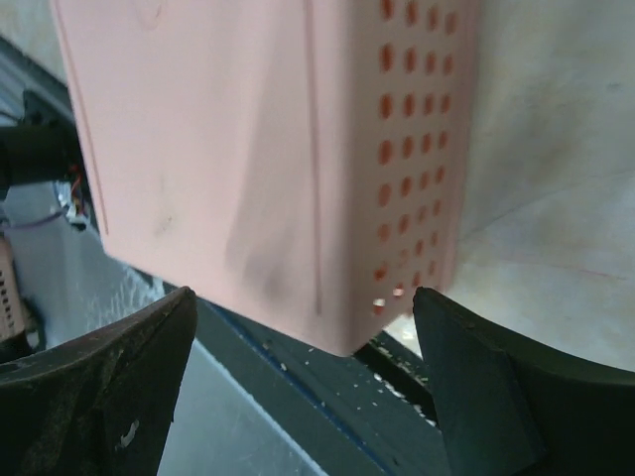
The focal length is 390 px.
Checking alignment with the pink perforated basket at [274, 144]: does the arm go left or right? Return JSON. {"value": "left"}
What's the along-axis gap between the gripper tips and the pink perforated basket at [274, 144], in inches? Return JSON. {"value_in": 1.2}
